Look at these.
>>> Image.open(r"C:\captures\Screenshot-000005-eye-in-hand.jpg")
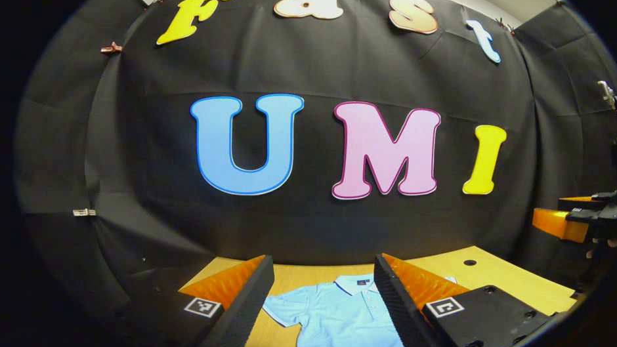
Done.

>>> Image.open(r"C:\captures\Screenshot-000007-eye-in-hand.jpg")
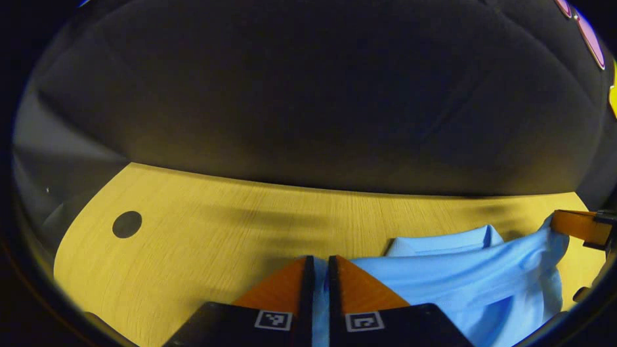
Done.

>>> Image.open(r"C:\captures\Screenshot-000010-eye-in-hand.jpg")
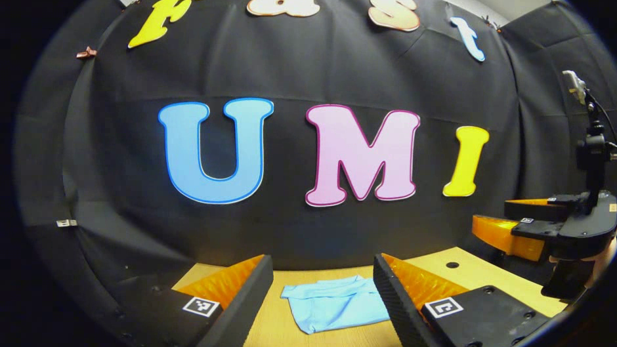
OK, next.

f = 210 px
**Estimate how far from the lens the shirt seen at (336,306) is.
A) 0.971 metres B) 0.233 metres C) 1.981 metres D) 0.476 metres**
D) 0.476 metres

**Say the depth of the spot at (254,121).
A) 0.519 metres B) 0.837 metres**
A) 0.519 metres

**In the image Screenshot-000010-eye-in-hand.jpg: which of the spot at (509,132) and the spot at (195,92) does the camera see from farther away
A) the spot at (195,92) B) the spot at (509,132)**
B) the spot at (509,132)

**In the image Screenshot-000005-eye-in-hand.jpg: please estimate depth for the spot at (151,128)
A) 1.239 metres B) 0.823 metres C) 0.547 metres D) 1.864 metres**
C) 0.547 metres

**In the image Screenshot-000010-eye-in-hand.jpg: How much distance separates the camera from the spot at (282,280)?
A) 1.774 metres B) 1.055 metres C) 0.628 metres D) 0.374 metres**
C) 0.628 metres

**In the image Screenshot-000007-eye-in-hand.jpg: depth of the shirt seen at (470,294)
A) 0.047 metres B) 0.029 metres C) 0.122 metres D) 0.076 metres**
C) 0.122 metres

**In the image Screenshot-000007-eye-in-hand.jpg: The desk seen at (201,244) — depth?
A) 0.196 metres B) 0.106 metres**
A) 0.196 metres

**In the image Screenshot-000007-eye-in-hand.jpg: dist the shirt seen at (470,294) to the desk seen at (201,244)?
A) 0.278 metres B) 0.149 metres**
A) 0.278 metres

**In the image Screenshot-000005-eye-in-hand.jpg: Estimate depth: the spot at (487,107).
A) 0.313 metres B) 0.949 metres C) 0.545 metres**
C) 0.545 metres

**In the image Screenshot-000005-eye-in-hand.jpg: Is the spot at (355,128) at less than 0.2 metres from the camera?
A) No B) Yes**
A) No

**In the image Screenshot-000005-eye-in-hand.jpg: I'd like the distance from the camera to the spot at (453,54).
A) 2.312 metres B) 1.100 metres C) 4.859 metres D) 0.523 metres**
D) 0.523 metres

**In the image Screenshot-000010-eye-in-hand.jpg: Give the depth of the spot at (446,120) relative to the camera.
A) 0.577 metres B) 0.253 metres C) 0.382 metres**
A) 0.577 metres

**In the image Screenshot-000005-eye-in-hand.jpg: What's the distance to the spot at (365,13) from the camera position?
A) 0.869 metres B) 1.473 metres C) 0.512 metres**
C) 0.512 metres

